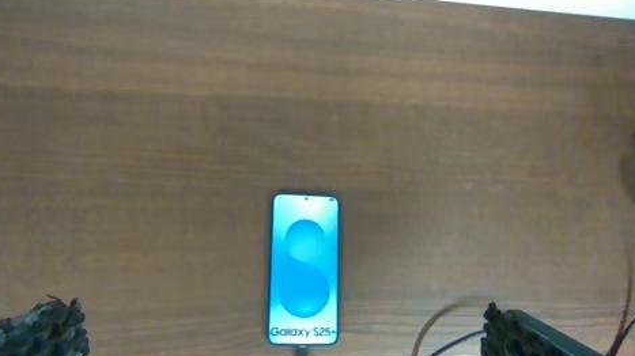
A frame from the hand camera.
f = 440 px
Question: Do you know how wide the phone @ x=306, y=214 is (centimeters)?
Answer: Approximately 7.4 centimeters.

